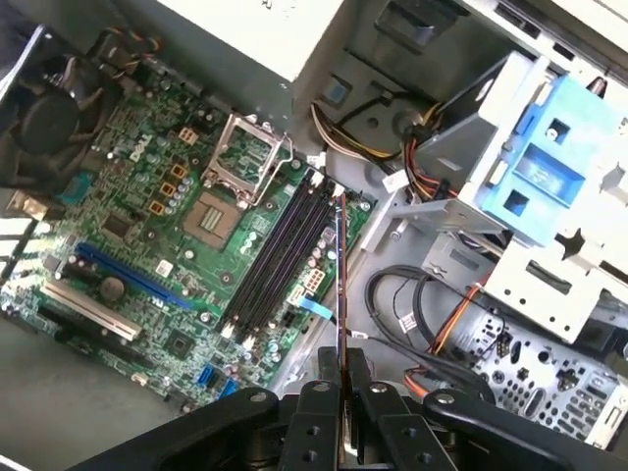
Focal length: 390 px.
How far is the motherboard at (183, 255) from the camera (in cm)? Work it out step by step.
Actual span ≈ 24.6 cm
Edge pixels: (120, 371), (257, 123)
Apparent span = √((257 - 120)² + (371 - 123)²) = 283 px
Depth = focal length × actual span / apparent span = 390 × 24.6 / 283 = 33.9 cm
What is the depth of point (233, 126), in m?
0.32
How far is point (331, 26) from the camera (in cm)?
21.0
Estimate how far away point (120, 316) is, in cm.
33.4
